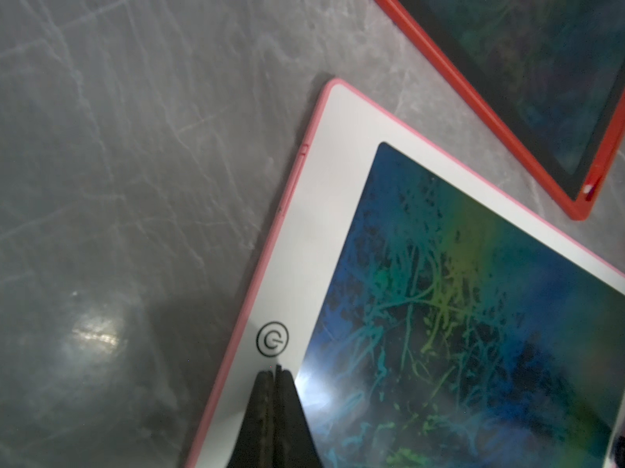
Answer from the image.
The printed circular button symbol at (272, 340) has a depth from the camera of 0.10m.
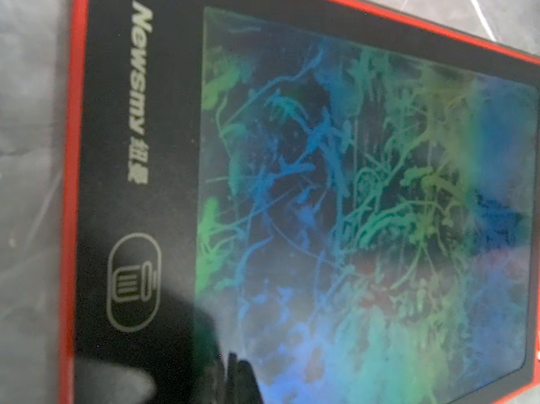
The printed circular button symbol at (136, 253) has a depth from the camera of 0.09m.
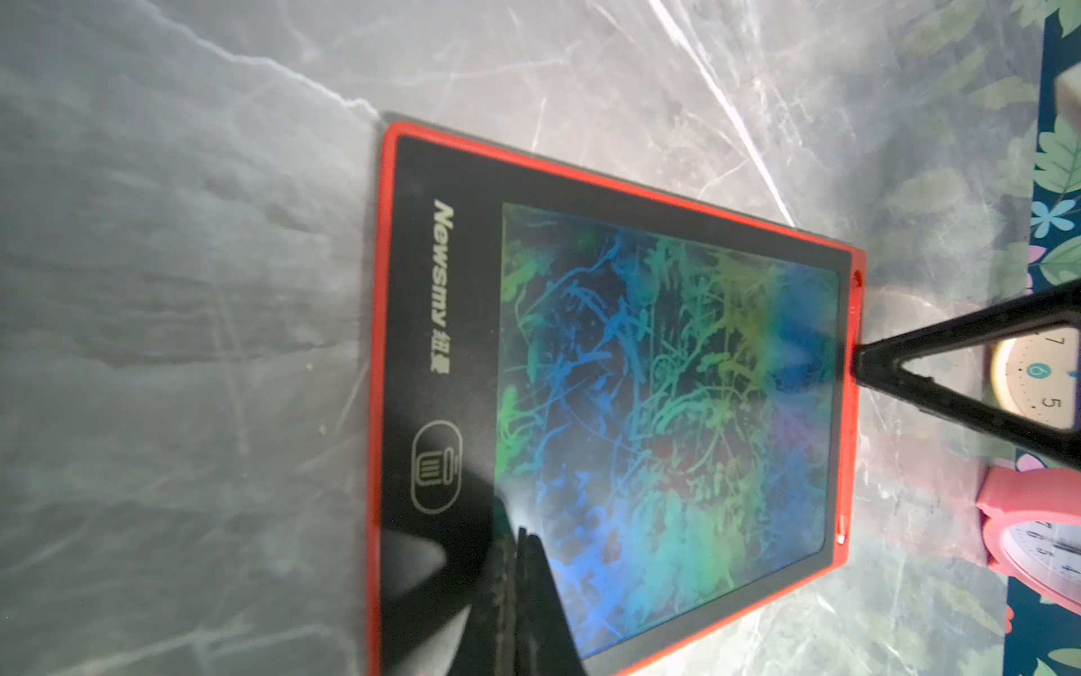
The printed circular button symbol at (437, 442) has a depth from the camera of 0.09m.
